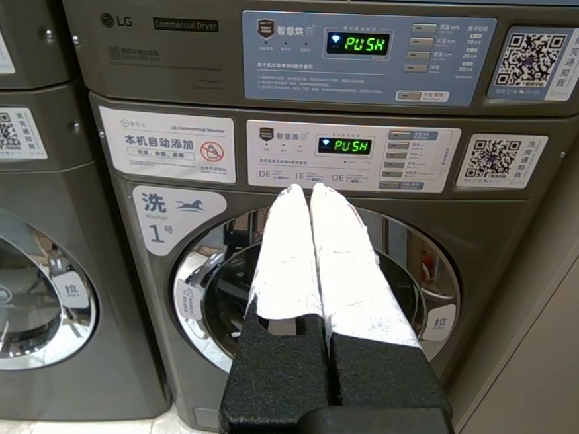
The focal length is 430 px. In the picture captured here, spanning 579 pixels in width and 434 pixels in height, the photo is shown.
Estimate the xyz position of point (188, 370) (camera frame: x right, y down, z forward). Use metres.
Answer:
(-0.232, 0.351, 0.979)

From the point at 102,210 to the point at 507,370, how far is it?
87.8 cm

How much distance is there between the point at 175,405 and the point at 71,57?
3.000 feet

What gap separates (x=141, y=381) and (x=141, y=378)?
0.013 metres

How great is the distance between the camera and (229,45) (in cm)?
49.7

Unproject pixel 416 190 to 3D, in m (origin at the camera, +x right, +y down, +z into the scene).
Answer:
(0.182, -0.038, 0.629)

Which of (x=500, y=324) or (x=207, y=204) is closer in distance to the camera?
(x=207, y=204)

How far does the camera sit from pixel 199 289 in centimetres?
78.5

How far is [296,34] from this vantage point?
485 mm

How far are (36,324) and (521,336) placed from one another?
1.003 meters

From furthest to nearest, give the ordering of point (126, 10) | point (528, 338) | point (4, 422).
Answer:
point (4, 422), point (528, 338), point (126, 10)

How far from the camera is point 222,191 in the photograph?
63.8 centimetres

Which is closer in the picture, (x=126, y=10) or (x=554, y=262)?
(x=126, y=10)

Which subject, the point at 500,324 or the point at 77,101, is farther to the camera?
the point at 500,324

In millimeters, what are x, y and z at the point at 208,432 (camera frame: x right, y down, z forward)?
(-225, 596, 1181)

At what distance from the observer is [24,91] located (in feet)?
1.877

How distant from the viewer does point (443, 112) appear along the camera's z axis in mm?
546

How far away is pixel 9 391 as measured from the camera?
1.064 metres

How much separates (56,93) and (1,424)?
3.516 feet

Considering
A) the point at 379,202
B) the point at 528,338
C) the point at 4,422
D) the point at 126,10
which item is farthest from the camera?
the point at 4,422

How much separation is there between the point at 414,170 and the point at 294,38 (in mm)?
246

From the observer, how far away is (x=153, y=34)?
49.6 centimetres

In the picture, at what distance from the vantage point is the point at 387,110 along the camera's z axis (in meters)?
0.544
